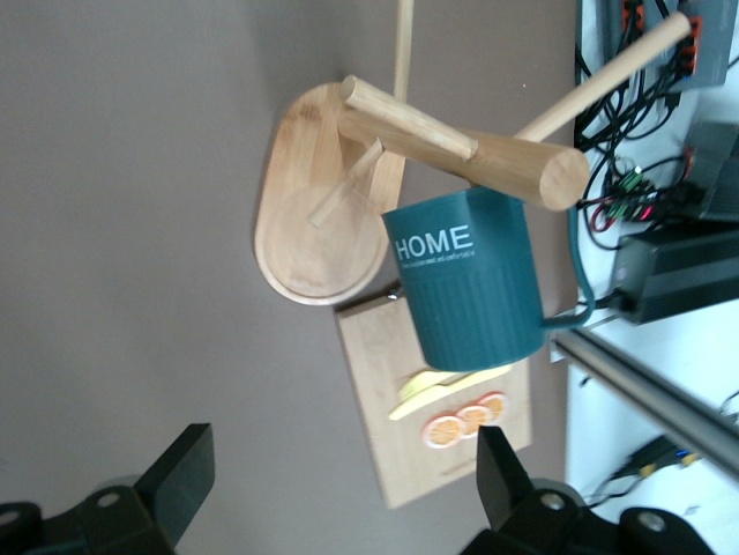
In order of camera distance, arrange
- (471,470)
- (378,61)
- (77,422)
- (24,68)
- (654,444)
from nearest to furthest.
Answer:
(24,68), (378,61), (77,422), (471,470), (654,444)

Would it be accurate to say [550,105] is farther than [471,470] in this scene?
No

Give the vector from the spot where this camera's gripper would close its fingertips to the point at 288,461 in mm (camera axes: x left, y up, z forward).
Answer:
(95, -160, 390)

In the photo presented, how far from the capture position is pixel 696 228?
604mm

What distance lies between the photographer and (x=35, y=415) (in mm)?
424

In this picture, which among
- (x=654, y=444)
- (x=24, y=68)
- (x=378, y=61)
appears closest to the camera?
(x=24, y=68)

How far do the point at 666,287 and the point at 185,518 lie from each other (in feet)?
2.185

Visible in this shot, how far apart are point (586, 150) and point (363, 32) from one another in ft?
1.010

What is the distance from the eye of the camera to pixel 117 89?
350 millimetres

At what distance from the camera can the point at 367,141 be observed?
0.355m

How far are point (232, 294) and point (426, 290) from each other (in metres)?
0.265

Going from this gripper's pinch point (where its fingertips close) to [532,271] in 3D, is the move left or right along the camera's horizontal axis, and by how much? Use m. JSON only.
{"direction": "right", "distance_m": 0.099}

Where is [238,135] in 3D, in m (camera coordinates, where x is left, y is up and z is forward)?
(0.119, 0.129, 0.394)

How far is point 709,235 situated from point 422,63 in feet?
1.524

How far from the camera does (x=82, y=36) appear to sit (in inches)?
13.01

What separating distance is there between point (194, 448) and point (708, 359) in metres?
0.967

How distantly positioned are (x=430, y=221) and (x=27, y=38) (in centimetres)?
32.6

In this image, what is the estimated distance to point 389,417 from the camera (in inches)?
22.20

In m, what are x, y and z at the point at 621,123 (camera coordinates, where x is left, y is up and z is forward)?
(-0.291, 0.187, 0.520)

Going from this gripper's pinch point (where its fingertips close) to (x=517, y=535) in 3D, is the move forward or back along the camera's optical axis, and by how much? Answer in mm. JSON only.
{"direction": "back", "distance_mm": 76}

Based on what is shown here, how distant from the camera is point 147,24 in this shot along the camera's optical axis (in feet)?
1.120

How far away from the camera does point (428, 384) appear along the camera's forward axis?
0.558 m

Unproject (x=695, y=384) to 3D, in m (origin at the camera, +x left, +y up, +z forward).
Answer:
(-0.610, -0.193, 0.839)

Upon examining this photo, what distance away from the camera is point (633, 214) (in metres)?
0.577

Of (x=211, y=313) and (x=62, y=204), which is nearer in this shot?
(x=62, y=204)

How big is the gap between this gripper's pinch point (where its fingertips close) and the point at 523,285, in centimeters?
13.2

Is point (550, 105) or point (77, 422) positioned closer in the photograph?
point (77, 422)
